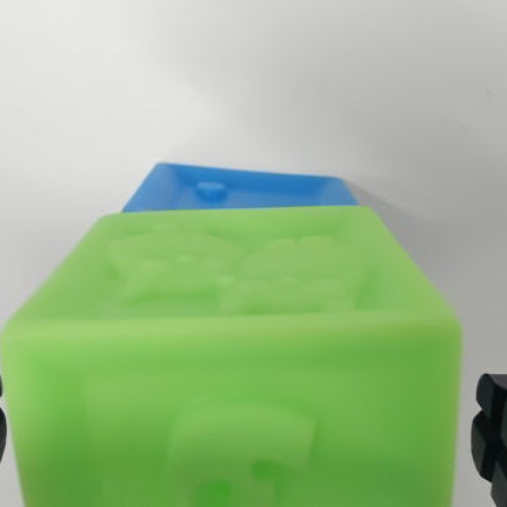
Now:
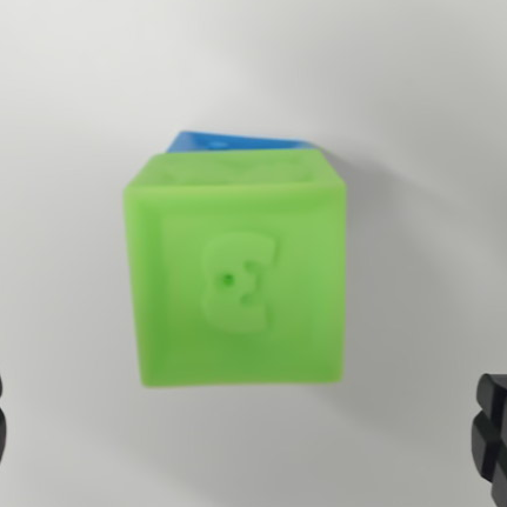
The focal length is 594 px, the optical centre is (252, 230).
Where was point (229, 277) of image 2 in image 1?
[225, 485]
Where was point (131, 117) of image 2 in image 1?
[83, 144]
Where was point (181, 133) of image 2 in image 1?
[157, 167]
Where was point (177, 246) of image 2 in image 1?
[115, 436]
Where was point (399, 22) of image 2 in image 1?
[477, 6]
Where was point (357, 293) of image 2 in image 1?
hidden
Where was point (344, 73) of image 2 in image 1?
[394, 80]
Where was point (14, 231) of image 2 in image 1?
out of view
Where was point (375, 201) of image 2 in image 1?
[436, 263]
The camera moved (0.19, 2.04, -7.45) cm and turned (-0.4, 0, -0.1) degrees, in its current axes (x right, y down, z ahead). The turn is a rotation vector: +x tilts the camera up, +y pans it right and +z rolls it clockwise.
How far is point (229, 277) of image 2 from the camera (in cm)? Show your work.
Same point in image 1: (225, 485)
Lens distortion: small
With the camera's turn undone = (225, 485) rotated by (0.4, 0, 0.1) degrees = (225, 480)
Parallax in y = 480 - 277 = 203 px
Pixels from centre = 480 - 230 = 250 px
Depth = (focal length · move down - pixels from centre · move ahead) / parallax = (594 · 2.04 - 250 · (-7.45)) / 203 = (1211.76 - (-1862.5)) / 203 = 3074.26 / 203 = 15.1 cm
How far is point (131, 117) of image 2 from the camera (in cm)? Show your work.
Same point in image 1: (83, 144)
Lens distortion: small
With the camera's turn undone = (83, 144) rotated by (0.4, 0, 0.1) degrees = (83, 139)
Parallax in x = 83 - 131 = -48 px
Pixels from centre = 83 - 252 = -169 px
Depth = (focal length · move right - pixels from centre · move ahead) / parallax = (594 · 0.19 - (-169) · (-7.45)) / (-48) = (112.86 - 1259.05) / (-48) = -1146.19 / (-48) = 23.9 cm
